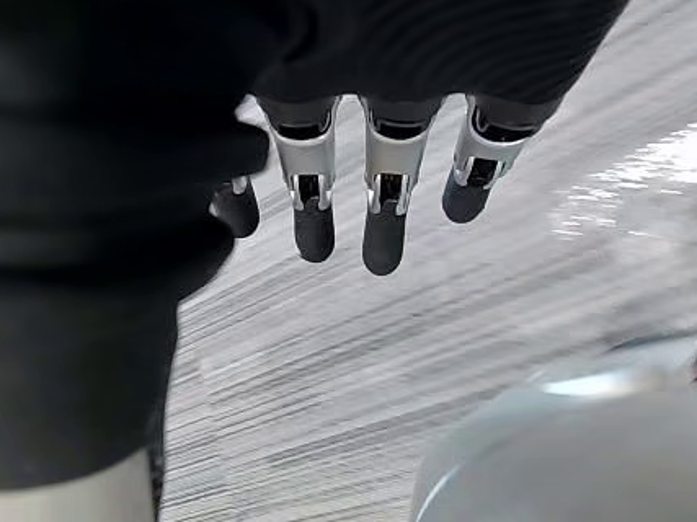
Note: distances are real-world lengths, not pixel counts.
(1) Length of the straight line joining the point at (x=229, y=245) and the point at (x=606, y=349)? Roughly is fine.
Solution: The estimated distance from the point at (x=606, y=349) to the point at (x=229, y=245) is 54 cm.
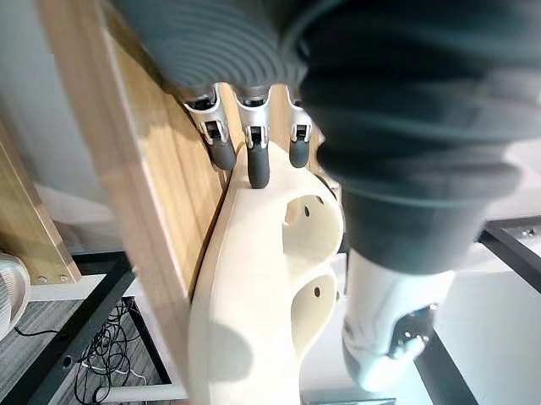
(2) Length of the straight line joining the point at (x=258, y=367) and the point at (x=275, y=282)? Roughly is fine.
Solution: The estimated distance from the point at (x=275, y=282) to the point at (x=258, y=367) is 3 cm.
